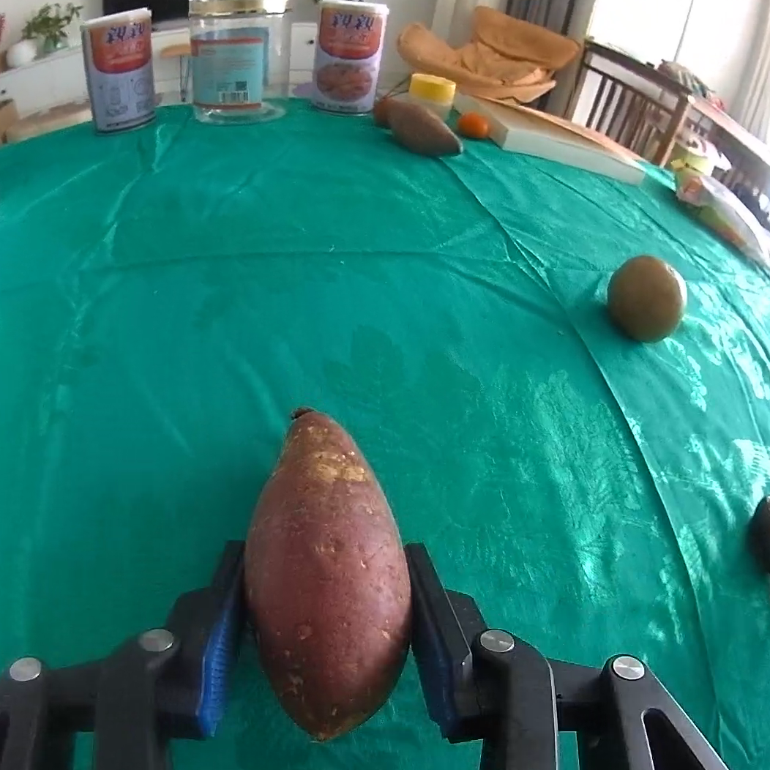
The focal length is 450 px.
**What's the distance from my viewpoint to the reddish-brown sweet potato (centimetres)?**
8.8 cm

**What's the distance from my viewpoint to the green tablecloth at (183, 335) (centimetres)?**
17.7 cm

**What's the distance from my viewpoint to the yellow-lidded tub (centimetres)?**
33.7 cm

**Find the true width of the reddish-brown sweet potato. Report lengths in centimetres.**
3.8 cm

